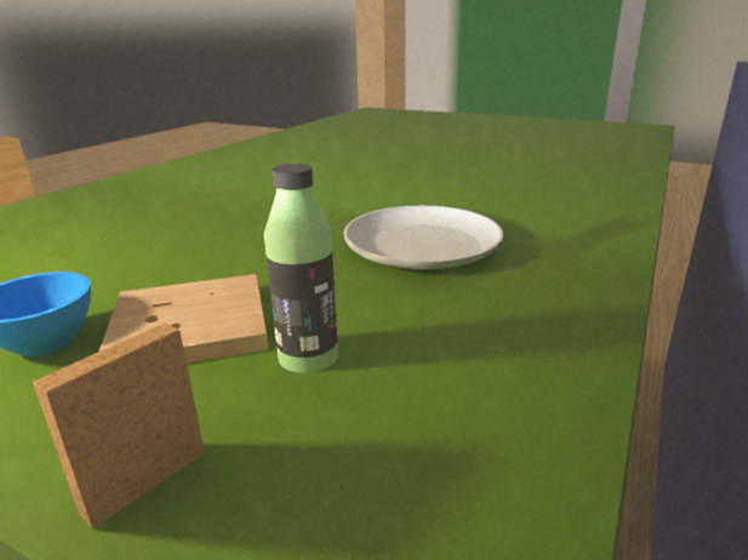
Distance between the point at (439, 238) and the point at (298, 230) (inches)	14
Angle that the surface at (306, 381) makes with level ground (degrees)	0
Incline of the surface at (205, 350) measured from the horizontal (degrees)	90
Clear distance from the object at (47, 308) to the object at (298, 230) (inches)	7
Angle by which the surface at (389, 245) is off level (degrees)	0
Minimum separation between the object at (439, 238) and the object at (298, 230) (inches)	6
